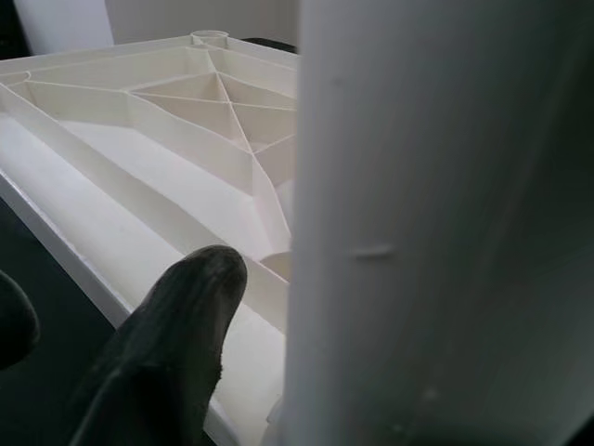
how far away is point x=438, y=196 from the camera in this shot Point x=438, y=196 sits about 64 millimeters away.
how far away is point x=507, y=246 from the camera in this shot Point x=507, y=246 sits about 62 millimeters away.
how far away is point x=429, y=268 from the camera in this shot Point x=429, y=268 sits about 68 millimeters away.
